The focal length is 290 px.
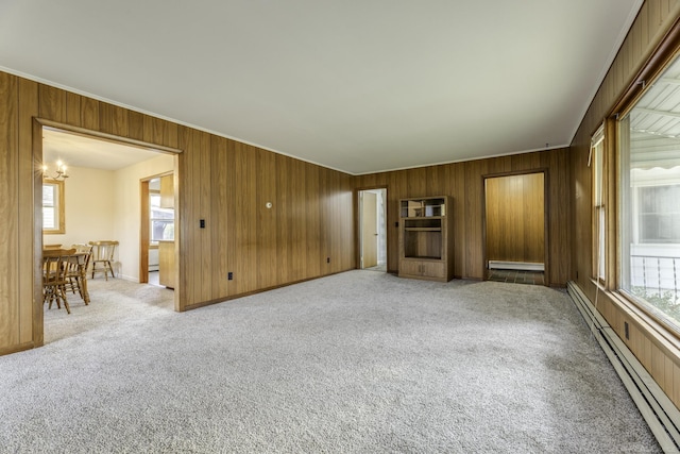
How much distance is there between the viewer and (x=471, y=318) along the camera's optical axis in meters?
3.26

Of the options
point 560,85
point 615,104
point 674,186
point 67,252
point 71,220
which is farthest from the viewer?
point 71,220

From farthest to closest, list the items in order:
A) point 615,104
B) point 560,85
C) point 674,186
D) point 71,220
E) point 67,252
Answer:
point 71,220
point 67,252
point 560,85
point 615,104
point 674,186

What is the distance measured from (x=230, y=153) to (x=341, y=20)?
289cm

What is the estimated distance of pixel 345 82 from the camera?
2.67 meters

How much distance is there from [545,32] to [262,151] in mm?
3871

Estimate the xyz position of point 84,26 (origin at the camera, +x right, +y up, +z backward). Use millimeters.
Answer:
(-1697, 1334, -1913)

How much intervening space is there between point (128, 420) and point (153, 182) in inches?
255

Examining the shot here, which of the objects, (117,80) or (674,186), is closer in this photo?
(674,186)

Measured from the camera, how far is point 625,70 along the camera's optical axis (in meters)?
2.09

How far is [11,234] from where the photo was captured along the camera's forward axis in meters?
2.45

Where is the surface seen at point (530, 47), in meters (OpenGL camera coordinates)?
(1.43, 1.35, -2.17)

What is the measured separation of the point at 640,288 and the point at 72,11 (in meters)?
4.37

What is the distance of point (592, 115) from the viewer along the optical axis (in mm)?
3084

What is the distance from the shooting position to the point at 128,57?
89.4 inches

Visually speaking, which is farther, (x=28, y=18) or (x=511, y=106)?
(x=511, y=106)

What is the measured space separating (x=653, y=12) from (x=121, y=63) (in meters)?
3.59

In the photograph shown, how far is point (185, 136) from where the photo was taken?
372 centimetres

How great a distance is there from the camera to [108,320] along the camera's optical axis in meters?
3.33

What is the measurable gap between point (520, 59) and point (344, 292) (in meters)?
3.56

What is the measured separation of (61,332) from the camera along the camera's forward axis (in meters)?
2.96

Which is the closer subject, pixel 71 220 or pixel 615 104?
pixel 615 104

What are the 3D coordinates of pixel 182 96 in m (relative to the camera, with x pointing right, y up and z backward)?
(-1.61, 1.33, -2.93)
